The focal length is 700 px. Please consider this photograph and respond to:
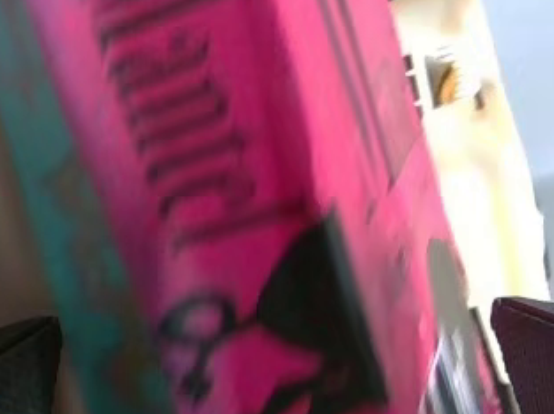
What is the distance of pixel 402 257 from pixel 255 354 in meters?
0.029

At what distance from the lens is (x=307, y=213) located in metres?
0.075

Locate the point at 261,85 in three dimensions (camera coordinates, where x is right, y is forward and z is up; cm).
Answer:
(-0.2, 8.0, 1.3)

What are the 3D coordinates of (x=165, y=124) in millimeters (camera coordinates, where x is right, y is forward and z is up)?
(-13, 81, 9)

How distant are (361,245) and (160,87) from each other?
29 millimetres

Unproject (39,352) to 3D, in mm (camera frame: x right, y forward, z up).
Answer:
(-32, 90, -19)

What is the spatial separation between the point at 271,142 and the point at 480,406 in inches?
2.86

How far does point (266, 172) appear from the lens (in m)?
0.077

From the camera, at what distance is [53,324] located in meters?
0.097

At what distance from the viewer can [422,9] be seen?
429 mm

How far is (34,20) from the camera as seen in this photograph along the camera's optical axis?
9.2 centimetres

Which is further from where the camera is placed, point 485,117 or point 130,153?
point 485,117

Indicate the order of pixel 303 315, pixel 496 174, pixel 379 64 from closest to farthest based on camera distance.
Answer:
pixel 303 315 < pixel 379 64 < pixel 496 174

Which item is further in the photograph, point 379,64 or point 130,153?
point 379,64

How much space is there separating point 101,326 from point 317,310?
0.121ft

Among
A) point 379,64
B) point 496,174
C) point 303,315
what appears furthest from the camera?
point 496,174

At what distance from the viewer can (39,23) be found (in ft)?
0.300

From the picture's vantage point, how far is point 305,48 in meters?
0.082

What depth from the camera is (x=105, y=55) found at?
0.280 ft

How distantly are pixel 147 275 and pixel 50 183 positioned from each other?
23 mm

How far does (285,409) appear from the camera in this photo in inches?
3.13

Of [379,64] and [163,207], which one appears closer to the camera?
[163,207]

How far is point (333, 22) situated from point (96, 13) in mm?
31
